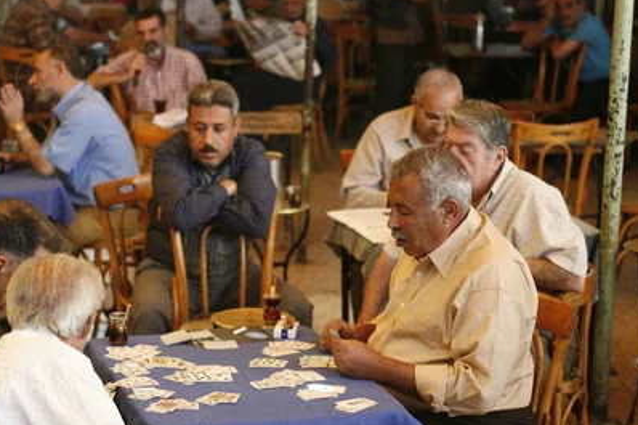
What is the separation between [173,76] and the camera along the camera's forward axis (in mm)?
8192

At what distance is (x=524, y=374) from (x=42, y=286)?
1399mm

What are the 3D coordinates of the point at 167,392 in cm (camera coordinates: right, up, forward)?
(-37, -43, 353)

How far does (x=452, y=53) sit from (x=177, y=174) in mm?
5764

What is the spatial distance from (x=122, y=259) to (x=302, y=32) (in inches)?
162

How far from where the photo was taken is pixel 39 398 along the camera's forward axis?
107 inches

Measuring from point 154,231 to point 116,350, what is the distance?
4.83 feet

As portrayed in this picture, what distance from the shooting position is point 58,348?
2.79 metres

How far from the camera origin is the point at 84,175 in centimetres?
630

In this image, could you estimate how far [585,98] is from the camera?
976 cm

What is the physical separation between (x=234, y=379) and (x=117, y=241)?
2377 mm

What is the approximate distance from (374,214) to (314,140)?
219 inches

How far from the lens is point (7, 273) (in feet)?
11.3

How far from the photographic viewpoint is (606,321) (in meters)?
5.31

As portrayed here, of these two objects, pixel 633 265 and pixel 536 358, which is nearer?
pixel 536 358

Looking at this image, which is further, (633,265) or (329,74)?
(329,74)

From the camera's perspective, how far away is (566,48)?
9.68 metres

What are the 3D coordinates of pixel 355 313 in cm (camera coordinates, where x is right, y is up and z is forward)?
(14, -38, 556)

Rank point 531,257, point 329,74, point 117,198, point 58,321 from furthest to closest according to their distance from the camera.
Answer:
point 329,74 > point 117,198 > point 531,257 > point 58,321

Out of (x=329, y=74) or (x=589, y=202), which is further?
(x=329, y=74)

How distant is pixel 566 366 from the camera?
4603 mm

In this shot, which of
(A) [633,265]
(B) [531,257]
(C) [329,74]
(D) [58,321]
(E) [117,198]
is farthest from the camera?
(C) [329,74]

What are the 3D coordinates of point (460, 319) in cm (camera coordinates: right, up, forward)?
(35, -27, 363)
